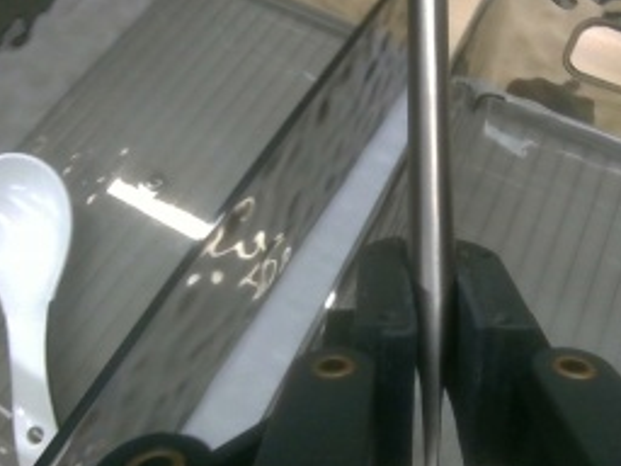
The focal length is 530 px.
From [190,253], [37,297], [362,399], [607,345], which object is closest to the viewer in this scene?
[362,399]

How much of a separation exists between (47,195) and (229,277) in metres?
0.102

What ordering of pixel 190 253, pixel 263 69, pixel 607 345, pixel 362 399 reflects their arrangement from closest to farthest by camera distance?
pixel 362 399 → pixel 190 253 → pixel 607 345 → pixel 263 69

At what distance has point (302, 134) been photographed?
18.2 cm

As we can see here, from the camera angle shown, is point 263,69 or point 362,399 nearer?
point 362,399

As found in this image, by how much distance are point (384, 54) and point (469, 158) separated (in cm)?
6.5

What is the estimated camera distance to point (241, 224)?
0.173 metres

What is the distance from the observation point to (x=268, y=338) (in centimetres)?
22.2

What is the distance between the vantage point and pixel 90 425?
0.148 meters

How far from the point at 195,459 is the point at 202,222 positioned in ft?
0.630

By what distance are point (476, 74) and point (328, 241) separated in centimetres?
11.0

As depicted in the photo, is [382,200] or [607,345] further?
[607,345]

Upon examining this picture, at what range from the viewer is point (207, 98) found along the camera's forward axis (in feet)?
0.896

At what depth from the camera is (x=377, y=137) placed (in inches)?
9.97

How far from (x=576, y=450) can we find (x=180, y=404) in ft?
0.547

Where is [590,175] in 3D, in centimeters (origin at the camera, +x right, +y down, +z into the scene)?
(13.0, -2.7, 23.1)

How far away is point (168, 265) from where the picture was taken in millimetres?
239

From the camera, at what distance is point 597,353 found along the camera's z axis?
7.90 inches

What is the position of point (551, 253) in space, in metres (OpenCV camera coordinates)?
(0.106, 0.009, 0.220)

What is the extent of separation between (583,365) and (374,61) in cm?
16.7

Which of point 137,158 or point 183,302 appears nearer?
point 183,302

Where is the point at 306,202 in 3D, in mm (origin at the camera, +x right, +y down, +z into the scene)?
(-1, -12, 215)

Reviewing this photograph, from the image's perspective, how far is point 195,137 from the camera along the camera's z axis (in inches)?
10.42
